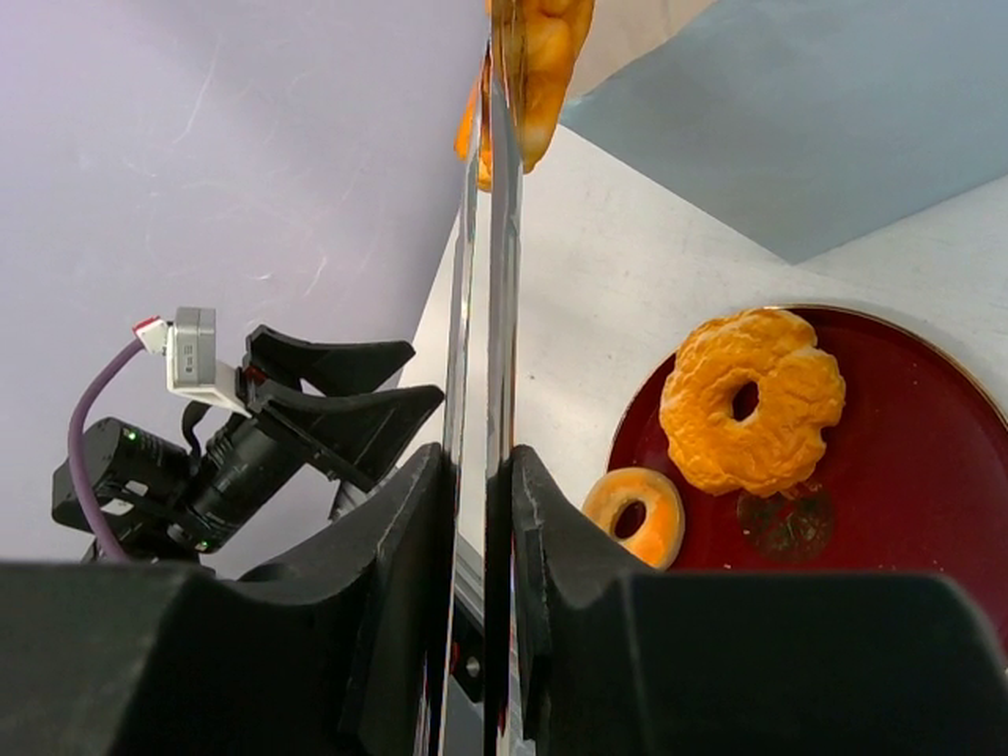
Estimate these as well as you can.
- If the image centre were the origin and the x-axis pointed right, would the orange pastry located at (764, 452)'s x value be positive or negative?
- Positive.
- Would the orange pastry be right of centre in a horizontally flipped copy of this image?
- No.
